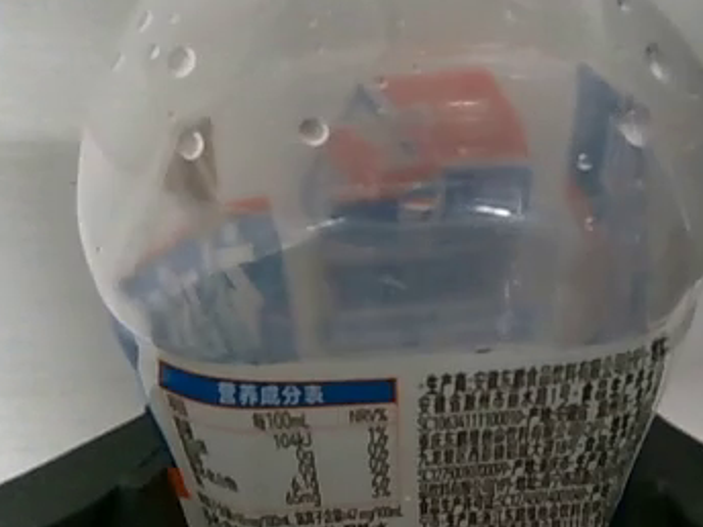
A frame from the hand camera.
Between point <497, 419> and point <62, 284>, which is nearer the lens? point <497, 419>
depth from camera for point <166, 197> 8.3 cm
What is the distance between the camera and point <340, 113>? 8.3 cm
